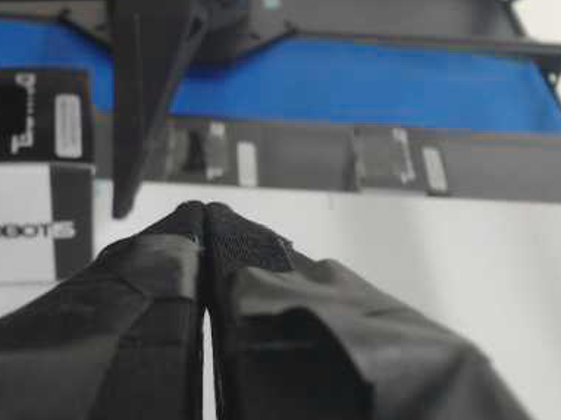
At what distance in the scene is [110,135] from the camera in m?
0.603

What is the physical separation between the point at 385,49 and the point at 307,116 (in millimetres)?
141

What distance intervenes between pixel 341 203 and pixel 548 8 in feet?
5.136

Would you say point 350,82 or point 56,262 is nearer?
point 56,262

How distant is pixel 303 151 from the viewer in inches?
23.86

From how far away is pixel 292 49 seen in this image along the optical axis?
0.825 m

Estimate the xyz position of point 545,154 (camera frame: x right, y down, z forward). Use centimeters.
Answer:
(18.2, -3.8, 65.5)

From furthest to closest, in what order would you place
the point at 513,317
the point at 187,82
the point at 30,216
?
the point at 187,82, the point at 513,317, the point at 30,216

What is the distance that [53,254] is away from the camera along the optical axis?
0.336 metres

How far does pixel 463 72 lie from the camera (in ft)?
2.719

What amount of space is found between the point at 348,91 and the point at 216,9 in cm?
13.8

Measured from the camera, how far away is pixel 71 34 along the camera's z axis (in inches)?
31.25

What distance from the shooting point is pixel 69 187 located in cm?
31.8

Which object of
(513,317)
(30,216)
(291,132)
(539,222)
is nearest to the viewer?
(30,216)

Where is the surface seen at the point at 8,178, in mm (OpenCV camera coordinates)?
(-92, -11, 310)

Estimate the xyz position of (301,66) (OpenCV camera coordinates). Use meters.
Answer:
(0.018, -0.123, 0.803)

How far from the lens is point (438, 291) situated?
14.47 inches

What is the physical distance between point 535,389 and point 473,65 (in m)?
0.547

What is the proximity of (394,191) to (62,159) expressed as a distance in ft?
0.767

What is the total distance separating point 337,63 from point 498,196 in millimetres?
251

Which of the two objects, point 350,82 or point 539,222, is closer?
point 539,222

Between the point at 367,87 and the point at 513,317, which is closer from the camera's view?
the point at 513,317

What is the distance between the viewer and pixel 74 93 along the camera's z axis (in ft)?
1.130
